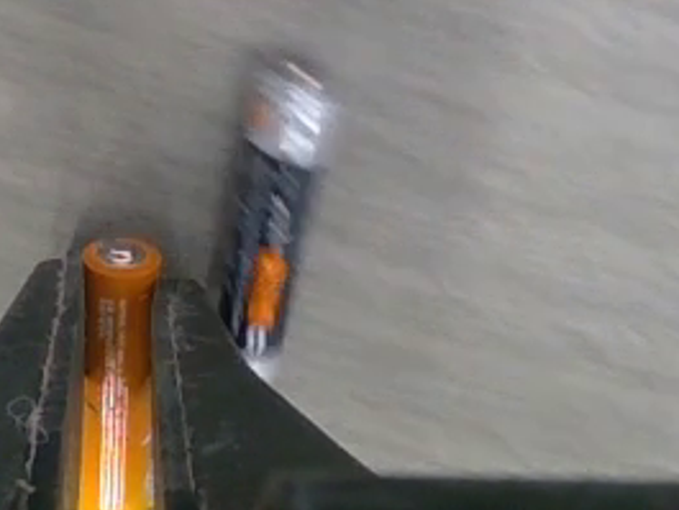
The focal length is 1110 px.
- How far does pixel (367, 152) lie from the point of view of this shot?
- Close to 14.8cm.
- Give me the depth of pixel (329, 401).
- Somewhere near 16.5cm.
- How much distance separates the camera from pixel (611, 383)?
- It's about 16.7cm away.
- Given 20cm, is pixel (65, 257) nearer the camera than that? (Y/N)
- Y.
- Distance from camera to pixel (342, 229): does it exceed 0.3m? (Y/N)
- N.
